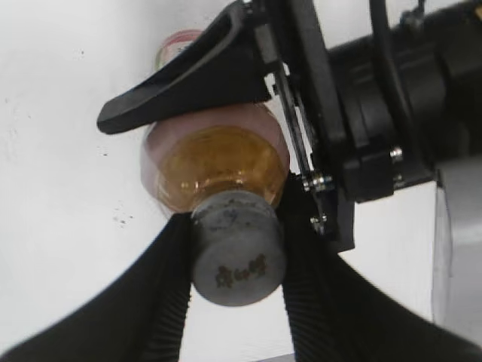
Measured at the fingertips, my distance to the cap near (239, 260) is 2 centimetres.
